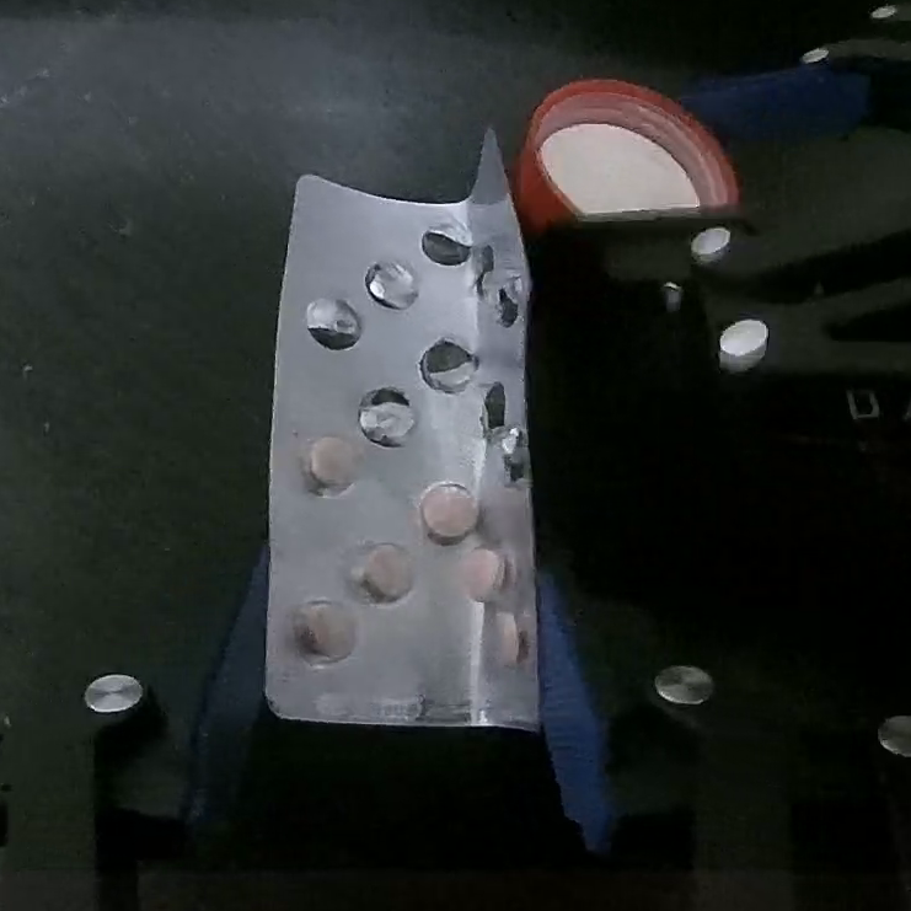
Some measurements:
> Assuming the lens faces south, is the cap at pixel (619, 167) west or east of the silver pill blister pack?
west
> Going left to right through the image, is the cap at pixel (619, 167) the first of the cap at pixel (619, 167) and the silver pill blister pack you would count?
no
